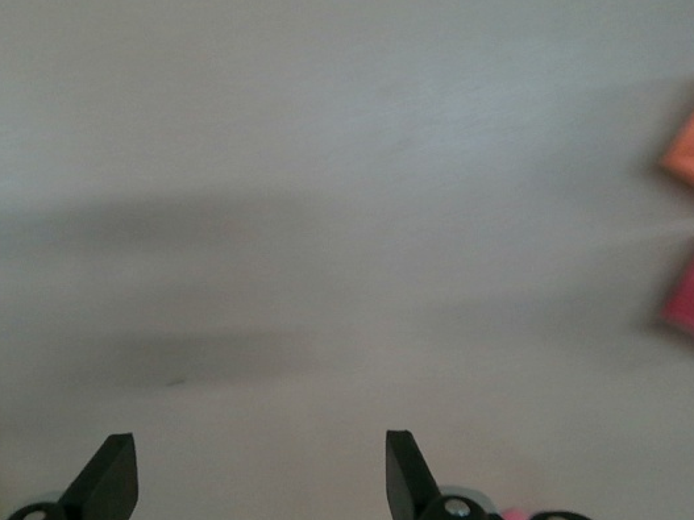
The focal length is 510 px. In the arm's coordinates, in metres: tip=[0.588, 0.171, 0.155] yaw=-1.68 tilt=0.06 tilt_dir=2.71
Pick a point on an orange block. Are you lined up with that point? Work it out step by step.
Orange block: at (688, 158)
Where the gripper would land: (278, 315)
Error right in the image ≈ 0.241 m
Error up in the image ≈ 0.095 m
Image right, in the arm's axes = (cos(yaw), sin(yaw)) = (cos(-1.68), sin(-1.68)) = (-0.109, -0.994)
Image up, in the arm's axes = (-sin(yaw), cos(yaw)) = (0.994, -0.109)
Move = error right · image right + error up · image up = 0.241 · (-0.109, -0.994) + 0.095 · (0.994, -0.109) = (0.068, -0.250) m
New position = tip + move = (0.588, 0.171) + (0.068, -0.250) = (0.656, -0.079) m
Length of the move = √(0.068² + (-0.250)²) = 0.259 m
Lined up (within 0.02 m)? 0.259 ≥ 0.02, so no
